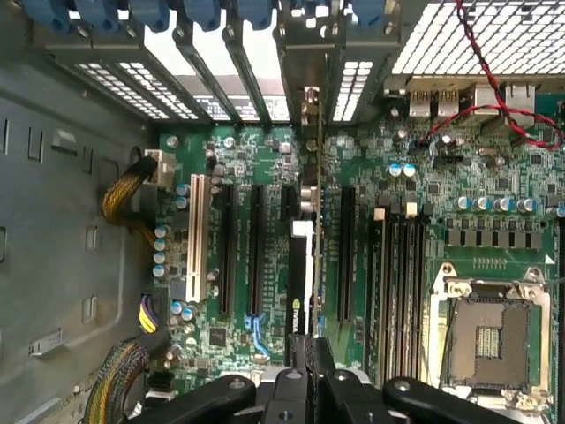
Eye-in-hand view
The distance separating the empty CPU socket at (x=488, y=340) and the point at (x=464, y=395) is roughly 3.9 cm.
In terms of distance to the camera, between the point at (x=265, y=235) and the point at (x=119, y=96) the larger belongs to the point at (x=265, y=235).
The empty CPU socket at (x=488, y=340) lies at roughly 22.8 cm from the camera.
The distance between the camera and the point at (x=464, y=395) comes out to 22.6 cm.
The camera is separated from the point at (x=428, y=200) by 23.5 cm.
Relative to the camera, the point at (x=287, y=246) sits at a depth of 24.0 cm.
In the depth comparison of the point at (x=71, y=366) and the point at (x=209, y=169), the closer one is the point at (x=71, y=366).
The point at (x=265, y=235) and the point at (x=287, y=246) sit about 1.7 cm from each other.
